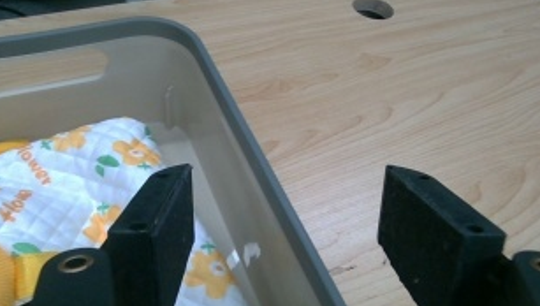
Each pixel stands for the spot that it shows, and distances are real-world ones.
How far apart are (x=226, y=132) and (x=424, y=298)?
149 millimetres

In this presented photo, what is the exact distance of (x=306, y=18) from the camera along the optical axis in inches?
17.06

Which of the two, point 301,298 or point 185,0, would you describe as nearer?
point 301,298

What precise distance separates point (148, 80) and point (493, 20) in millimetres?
429

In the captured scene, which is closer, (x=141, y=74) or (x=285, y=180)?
(x=141, y=74)

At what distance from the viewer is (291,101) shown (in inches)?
13.52

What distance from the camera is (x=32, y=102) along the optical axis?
242mm

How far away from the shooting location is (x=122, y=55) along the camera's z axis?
25.0cm

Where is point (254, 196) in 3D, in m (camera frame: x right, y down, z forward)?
(-0.008, 0.022, 0.194)

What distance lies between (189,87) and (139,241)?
0.655ft

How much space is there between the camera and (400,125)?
13.40 inches

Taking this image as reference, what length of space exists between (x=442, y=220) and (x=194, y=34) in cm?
19.9

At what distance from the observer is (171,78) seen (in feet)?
0.882

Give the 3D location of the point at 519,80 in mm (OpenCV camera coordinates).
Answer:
(257, -75, 408)

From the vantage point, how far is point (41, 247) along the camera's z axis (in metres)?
0.179

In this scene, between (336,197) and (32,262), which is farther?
(336,197)

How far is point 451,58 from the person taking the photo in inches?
16.40

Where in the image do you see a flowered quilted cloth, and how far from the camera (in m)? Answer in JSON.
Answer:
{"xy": [53, 190], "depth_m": 0.215}
